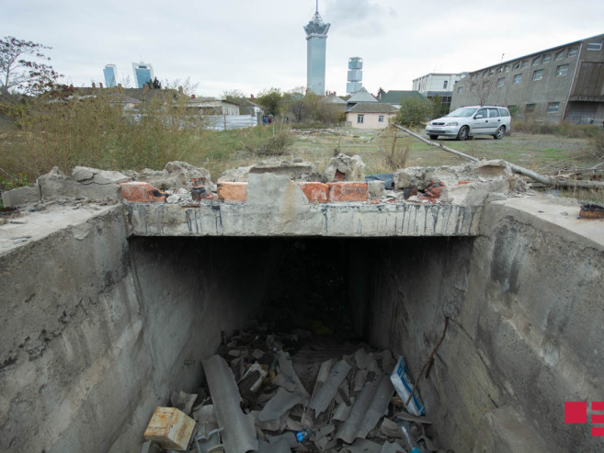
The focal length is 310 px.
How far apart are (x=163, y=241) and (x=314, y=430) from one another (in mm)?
2594

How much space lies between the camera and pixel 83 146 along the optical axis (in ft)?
12.3

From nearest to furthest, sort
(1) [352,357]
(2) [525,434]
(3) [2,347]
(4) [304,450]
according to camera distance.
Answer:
(3) [2,347], (2) [525,434], (4) [304,450], (1) [352,357]

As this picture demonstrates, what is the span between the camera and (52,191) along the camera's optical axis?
2555mm

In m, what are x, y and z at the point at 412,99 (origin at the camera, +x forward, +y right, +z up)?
(23.13, 8.46, 9.69)

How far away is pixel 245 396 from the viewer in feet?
11.9

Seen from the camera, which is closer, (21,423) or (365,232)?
(21,423)

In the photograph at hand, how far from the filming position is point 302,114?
31242 mm

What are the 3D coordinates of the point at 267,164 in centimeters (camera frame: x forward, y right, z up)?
(319, -35, 64)

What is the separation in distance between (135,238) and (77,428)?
133 cm

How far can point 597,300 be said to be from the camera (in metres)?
1.40

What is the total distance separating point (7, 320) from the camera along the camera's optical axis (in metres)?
1.51

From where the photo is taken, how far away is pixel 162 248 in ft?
9.93

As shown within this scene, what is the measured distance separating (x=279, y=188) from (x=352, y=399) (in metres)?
2.83

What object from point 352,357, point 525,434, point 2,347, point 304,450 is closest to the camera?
point 2,347

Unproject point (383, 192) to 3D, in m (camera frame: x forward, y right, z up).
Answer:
(2.74, 0.74, 0.31)

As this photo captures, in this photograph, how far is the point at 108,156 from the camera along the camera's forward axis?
382cm

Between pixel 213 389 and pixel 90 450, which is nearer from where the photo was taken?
pixel 90 450

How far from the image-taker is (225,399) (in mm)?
3185

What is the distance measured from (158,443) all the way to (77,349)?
130 centimetres

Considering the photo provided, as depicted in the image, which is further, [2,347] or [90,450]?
[90,450]

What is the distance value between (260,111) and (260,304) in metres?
25.8

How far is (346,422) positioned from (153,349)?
2.14 m
